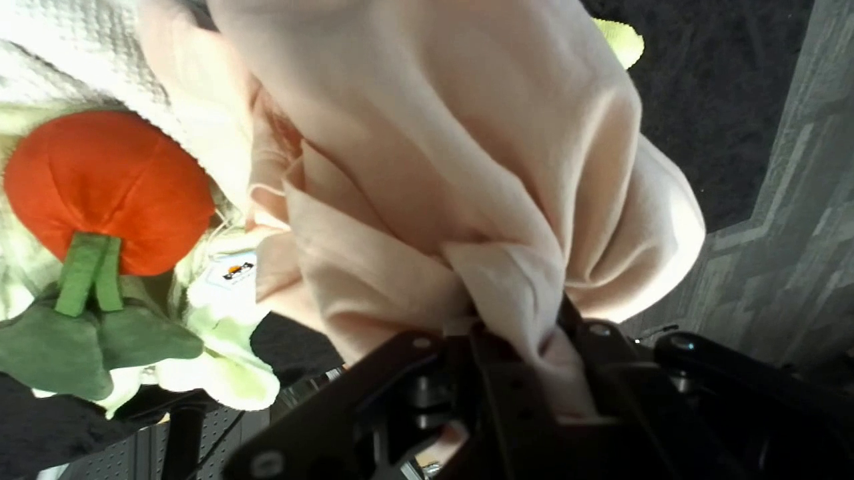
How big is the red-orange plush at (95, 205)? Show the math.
Actual span ≈ 7.2 cm
Edges: (53, 253), (162, 133)
Apparent span = sqrt((162 - 53)^2 + (253 - 133)^2) = 162 px
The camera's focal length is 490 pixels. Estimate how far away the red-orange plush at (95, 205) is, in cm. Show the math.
Distance = focal length * actual span / apparent span = 490 * 7.2 / 162 = 21.8 cm
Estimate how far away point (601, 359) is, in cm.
11.3
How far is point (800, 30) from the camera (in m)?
0.37
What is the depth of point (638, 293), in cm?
15.3
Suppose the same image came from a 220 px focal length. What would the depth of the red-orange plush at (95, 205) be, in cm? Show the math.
Distance = focal length * actual span / apparent span = 220 * 7.2 / 162 = 9.8 cm
